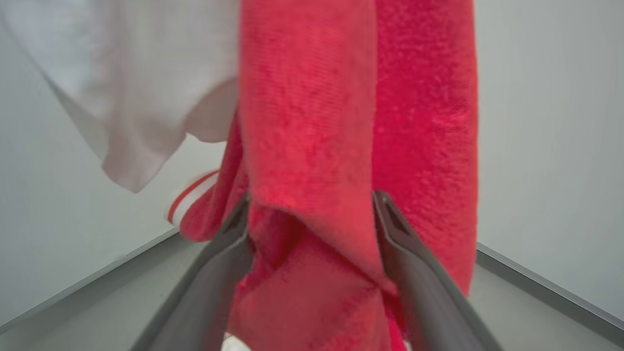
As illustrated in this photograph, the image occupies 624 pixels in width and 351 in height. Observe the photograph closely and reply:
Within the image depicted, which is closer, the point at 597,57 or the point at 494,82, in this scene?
the point at 597,57

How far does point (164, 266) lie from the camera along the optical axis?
1.998 ft

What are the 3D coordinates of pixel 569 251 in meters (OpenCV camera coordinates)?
(0.468, 0.138, 0.495)

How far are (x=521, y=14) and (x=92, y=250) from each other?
80.4 cm

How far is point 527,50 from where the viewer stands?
41.5 cm

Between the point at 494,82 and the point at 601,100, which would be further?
the point at 494,82

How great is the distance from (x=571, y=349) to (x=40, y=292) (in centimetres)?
97.8

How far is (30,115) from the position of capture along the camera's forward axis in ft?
1.108

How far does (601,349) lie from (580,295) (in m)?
0.122

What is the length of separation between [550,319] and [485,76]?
20.28 inches

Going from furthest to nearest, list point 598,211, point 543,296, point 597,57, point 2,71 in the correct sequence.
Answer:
point 543,296 > point 598,211 > point 597,57 > point 2,71

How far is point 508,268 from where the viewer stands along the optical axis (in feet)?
1.927

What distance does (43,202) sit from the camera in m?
0.390

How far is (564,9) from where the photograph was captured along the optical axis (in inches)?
14.45

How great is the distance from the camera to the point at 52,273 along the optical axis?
44.5 cm

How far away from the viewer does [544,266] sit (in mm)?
535

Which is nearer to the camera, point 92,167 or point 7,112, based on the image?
point 7,112

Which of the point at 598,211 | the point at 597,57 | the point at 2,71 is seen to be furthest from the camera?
the point at 598,211

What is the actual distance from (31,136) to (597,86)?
78.8cm

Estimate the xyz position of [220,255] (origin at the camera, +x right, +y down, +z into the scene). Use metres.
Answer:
(-0.026, 0.023, 0.077)

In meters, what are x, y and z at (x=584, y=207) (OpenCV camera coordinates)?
(0.454, 0.053, 0.451)

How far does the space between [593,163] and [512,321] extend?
1.130ft

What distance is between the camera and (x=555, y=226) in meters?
0.493
